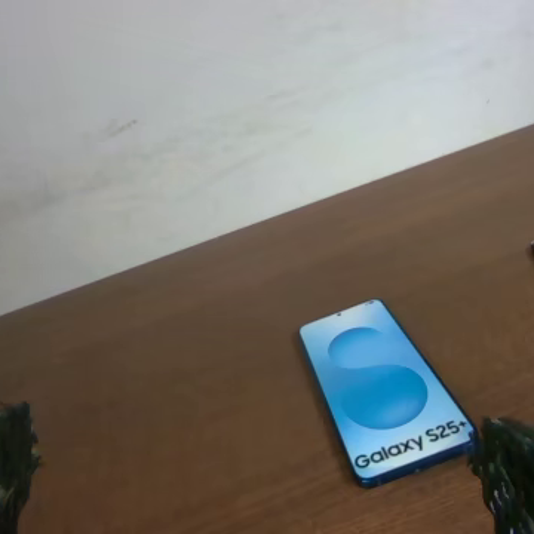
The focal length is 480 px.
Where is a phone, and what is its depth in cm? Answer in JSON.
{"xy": [404, 423], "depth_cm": 29.6}
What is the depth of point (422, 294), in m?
0.41
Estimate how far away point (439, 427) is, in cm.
28.7
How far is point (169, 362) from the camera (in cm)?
43.7
